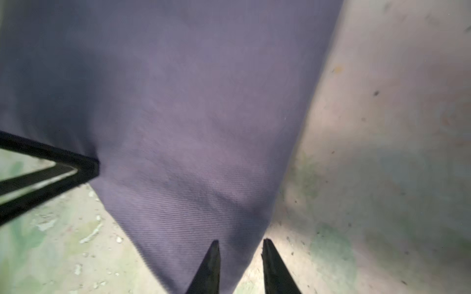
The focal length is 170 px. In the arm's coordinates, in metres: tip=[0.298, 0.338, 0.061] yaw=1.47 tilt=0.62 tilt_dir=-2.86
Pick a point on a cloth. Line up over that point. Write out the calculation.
Cloth: at (167, 88)
Where the gripper would land: (250, 224)
Offset right in the picture ≈ -0.066 m
Offset up in the picture ≈ 0.106 m
Picture right, in the arm's axes = (cos(yaw), sin(yaw)) = (cos(1.47), sin(1.47)) = (0.101, 0.995)
Picture up, in the arm's axes = (-sin(yaw), cos(yaw)) = (-0.995, 0.101)
Move = offset right × picture right + offset up × picture up = -0.066 × (0.101, 0.995) + 0.106 × (-0.995, 0.101) = (-0.112, -0.055) m
Target = tip + move = (0.298, 0.338) + (-0.112, -0.055) = (0.186, 0.283) m
Distance to move = √((-0.112)² + (-0.055)²) = 0.125 m
Lined up to begin with (within 0.02 m)? 0.125 ≥ 0.02, so no
